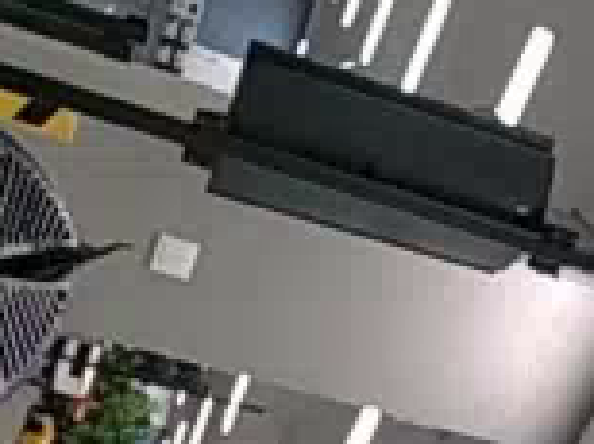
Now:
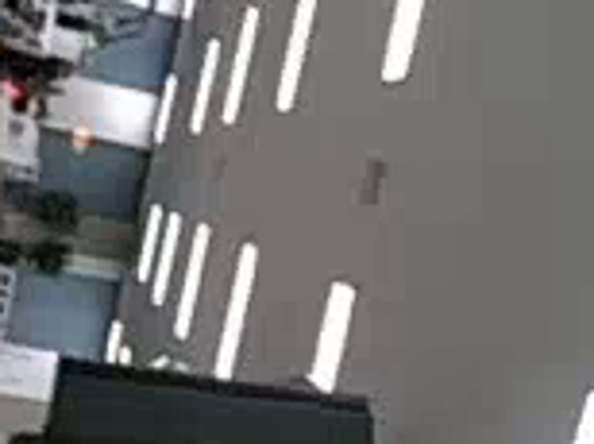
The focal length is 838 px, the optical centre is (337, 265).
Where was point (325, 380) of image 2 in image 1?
[509, 118]
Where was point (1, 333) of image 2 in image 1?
[193, 34]
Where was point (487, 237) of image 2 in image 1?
out of view
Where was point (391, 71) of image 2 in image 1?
out of view
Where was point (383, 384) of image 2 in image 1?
[565, 139]
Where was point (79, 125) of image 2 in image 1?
out of view
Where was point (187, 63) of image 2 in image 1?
out of view
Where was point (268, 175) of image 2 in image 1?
out of view
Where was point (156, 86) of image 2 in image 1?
out of view
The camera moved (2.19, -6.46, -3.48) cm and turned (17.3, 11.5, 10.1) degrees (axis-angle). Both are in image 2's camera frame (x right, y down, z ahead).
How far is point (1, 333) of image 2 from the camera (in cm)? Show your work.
Same point in image 1: (193, 34)
Lens distortion: small
Without the rotation = (193, 34) rotated by (-17.3, -11.5, -10.1) degrees = (1, 331)
Parallax in y = 331 − 333 = -2 px, too small to triangulate
Depth by eye ≈ 1037.1 cm
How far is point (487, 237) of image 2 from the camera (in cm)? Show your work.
Same point in image 1: out of view, so can't triangulate
Depth by eye ≈ 323.0 cm
